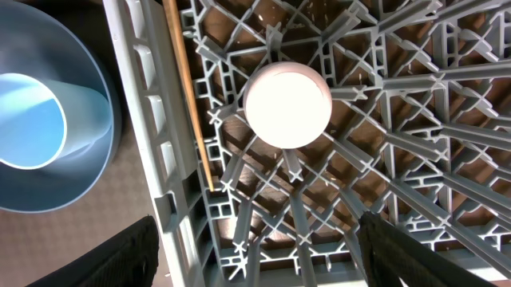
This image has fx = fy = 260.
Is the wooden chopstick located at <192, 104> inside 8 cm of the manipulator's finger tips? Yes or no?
no
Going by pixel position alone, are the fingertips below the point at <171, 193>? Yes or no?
yes
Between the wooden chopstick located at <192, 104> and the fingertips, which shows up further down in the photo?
the fingertips
